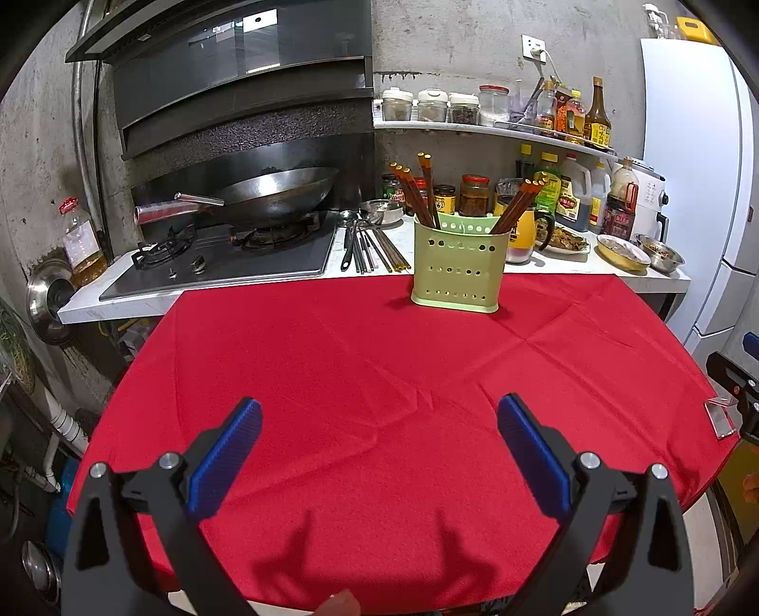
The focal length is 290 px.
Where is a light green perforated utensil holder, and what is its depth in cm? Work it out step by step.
Pixel: (459, 261)
Opposite edges: (414, 259), (504, 266)
Apparent span = sqrt((504 - 414)**2 + (266 - 259)**2) = 90 px
Real span ~ 13.1 cm
Depth = focal length * real span / apparent span = 290 * 13.1 / 90 = 42.2 cm
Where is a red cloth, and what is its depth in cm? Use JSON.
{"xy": [380, 482], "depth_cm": 23.9}
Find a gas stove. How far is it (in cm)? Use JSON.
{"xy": [219, 255], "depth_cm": 65.3}
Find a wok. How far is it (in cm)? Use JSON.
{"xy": [270, 200], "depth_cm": 52.4}
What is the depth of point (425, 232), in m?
0.385
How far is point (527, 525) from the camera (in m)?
0.187
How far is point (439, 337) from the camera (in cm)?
39.6
